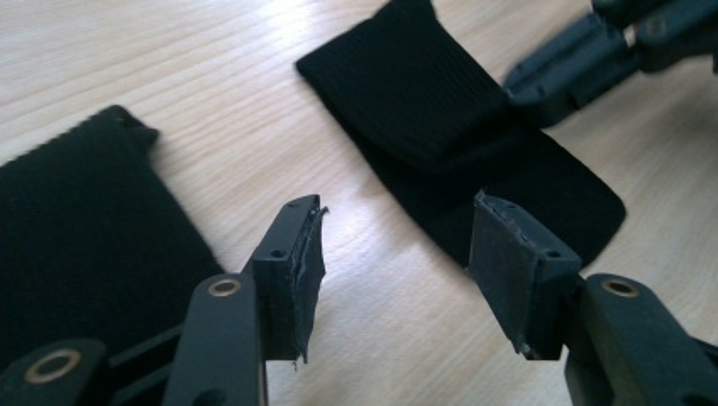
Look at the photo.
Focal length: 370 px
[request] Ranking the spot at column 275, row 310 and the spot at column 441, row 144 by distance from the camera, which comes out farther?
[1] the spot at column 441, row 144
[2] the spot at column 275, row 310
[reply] 1
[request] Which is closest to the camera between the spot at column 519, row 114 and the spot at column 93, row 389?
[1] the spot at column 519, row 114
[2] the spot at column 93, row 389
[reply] 2
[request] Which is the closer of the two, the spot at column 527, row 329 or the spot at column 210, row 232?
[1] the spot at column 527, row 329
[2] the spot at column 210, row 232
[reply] 1
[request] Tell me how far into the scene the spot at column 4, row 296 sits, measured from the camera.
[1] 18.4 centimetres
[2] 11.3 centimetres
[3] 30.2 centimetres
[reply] 2
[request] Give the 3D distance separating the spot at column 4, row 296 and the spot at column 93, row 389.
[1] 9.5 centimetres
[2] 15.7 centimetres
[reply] 1
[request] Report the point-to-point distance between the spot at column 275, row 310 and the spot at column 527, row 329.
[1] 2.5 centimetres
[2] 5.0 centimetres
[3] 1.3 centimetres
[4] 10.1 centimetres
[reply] 2
